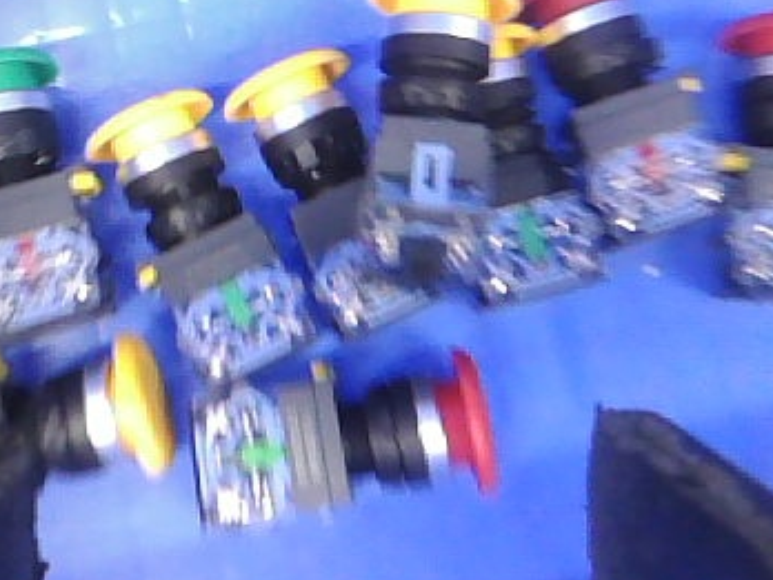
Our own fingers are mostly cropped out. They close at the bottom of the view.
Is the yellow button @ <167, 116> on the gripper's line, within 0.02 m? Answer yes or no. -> No.
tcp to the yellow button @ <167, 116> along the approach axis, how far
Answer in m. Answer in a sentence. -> The gripper's remaining advance to be level with the yellow button @ <167, 116> is 0.183 m.
